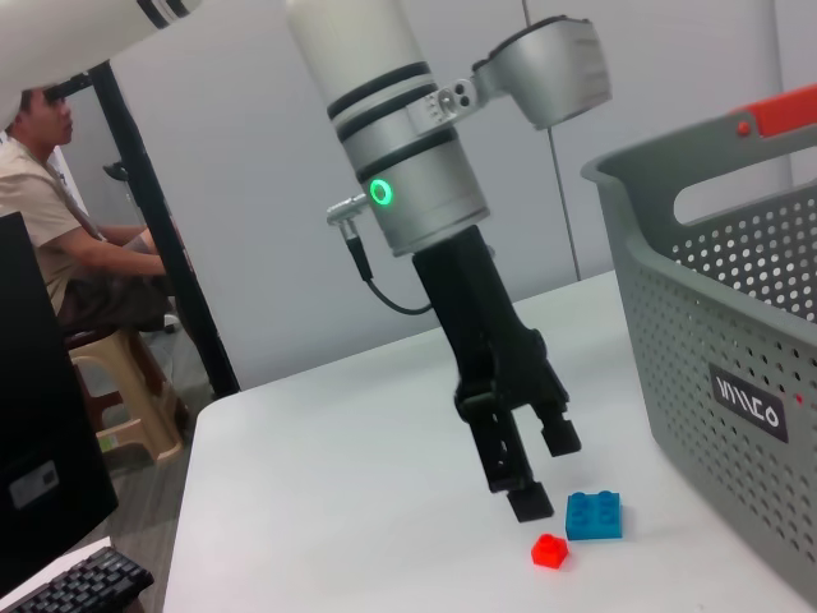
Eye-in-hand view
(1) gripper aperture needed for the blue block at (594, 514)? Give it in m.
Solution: Approximately 0.031 m.
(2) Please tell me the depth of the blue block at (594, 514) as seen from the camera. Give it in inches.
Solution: 18.1 in, roughly.
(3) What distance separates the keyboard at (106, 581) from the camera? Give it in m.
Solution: The camera is 0.861 m from the keyboard at (106, 581).
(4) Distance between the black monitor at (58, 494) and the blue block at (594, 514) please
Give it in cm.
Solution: That's roughly 58.5 cm.
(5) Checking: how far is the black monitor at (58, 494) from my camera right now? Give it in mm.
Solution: It's about 800 mm away.
